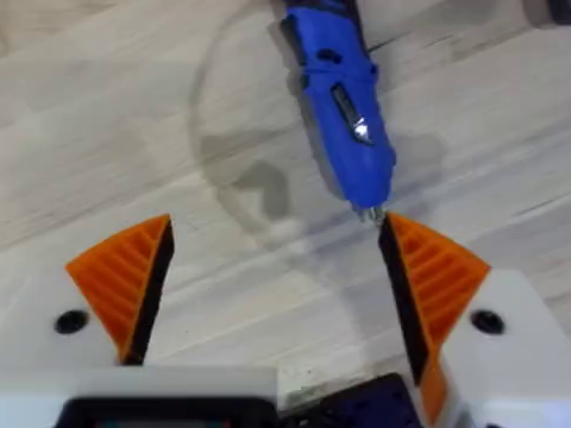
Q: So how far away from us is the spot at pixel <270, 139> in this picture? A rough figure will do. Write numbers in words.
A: Thirty-five centimetres.
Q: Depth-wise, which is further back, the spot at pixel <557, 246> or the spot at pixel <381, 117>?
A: The spot at pixel <557, 246>.
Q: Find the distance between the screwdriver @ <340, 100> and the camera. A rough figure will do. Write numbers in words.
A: Thirty centimetres.
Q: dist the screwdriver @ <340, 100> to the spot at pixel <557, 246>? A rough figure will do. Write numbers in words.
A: Twenty-four centimetres.
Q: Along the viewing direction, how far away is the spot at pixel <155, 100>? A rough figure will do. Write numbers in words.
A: Thirty-four centimetres.
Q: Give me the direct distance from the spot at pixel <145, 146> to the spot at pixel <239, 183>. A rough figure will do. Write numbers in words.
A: Eight centimetres.
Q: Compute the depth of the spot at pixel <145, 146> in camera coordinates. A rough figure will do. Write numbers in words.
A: Thirty-five centimetres.
